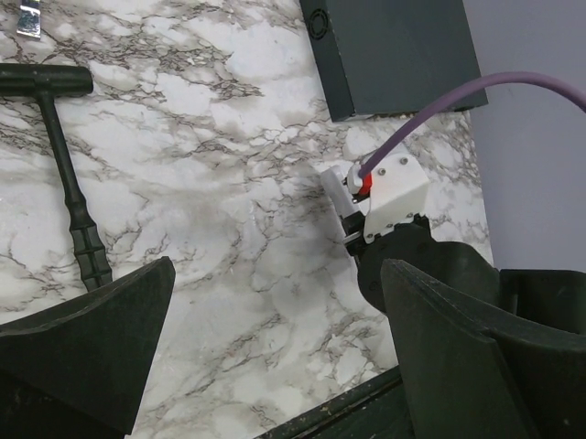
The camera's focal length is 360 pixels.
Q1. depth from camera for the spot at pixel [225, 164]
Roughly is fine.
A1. 386 mm

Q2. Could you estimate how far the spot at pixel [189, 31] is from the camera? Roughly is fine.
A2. 379 mm

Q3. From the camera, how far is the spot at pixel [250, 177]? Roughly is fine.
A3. 404 mm

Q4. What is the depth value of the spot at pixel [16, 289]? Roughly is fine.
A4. 262 mm

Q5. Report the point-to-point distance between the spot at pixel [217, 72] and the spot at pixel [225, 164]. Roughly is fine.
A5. 104 mm

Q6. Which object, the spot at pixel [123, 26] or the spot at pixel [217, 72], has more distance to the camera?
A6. the spot at pixel [217, 72]

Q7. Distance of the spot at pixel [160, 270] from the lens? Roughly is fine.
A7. 140 mm

